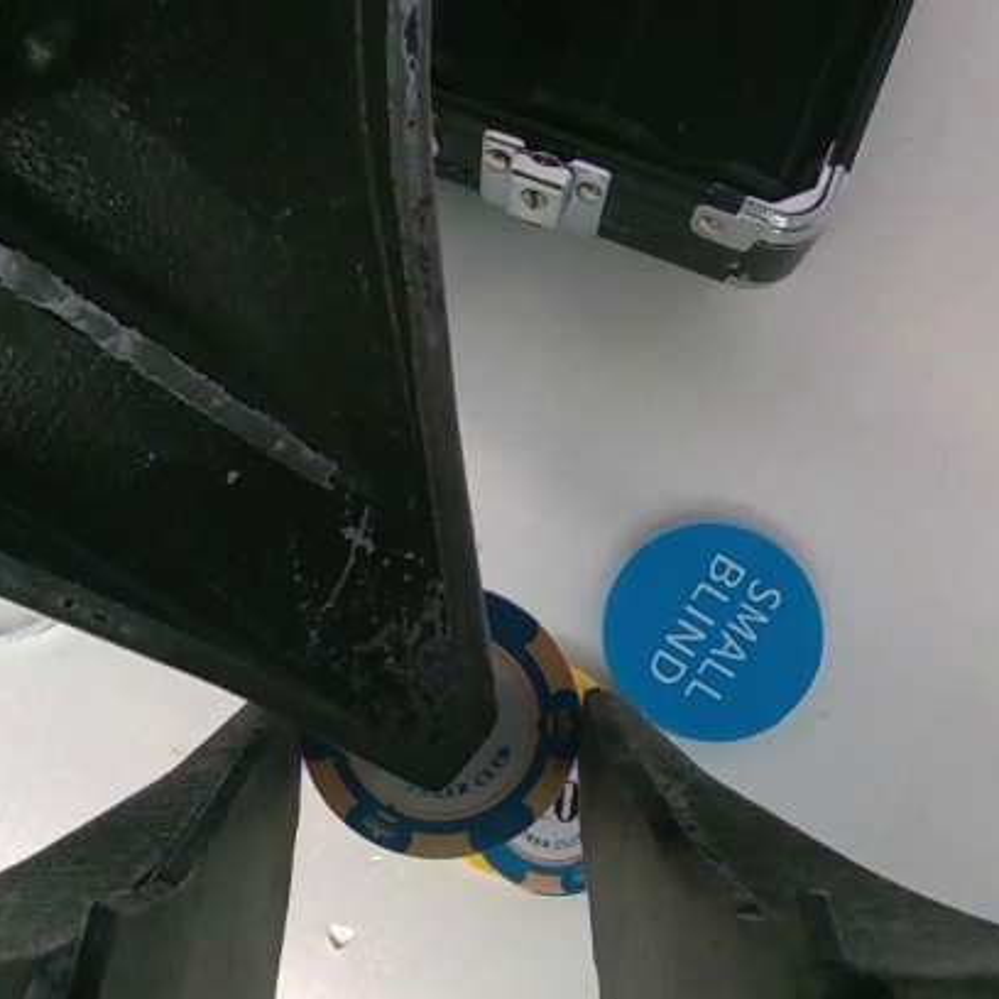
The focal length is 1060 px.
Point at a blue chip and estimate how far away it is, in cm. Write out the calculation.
Location: (713, 625)
Edges: (635, 554), (789, 708)
Size in pixels = √((789 − 635)² + (708 − 554)²) = 218 px
True size ≈ 4.9 cm
Distance = focal length × true size ÷ size in pixels = 1060 × 4.9 ÷ 218 = 23.8 cm
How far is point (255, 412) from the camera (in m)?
0.10
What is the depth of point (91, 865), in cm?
8.5
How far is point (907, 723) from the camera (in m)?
0.24
